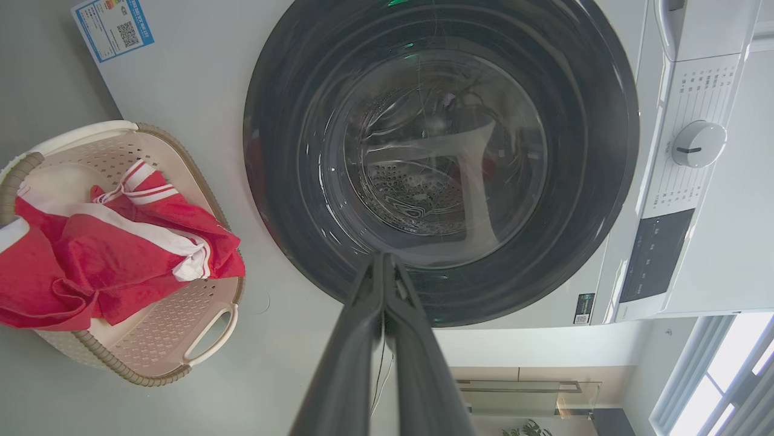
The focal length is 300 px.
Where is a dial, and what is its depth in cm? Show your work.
Pixel: (698, 144)
Opposite edges: (688, 166), (708, 121)
Size in the image = √((708 − 688)² + (166 − 121)²) = 49 px
Physical size ≈ 5.0 cm
Depth = focal length × physical size / size in the image = 300 × 5.0 / 49 = 30.6 cm
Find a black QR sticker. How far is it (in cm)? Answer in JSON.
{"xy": [583, 308], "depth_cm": 44.4}
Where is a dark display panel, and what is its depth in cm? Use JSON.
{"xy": [656, 255], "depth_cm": 39.1}
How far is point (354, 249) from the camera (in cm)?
45.2
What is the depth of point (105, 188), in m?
0.366
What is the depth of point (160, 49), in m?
0.349
